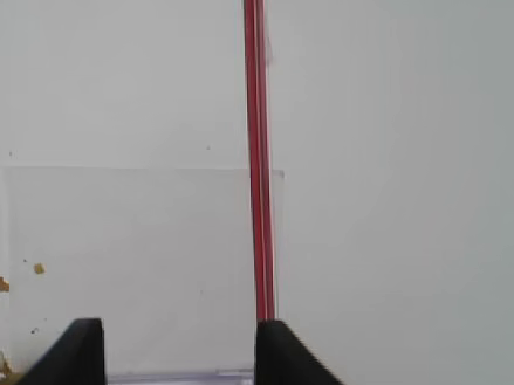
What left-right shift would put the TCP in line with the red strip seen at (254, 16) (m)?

0.041 meters right

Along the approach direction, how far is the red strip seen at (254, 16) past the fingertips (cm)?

~22.4 centimeters

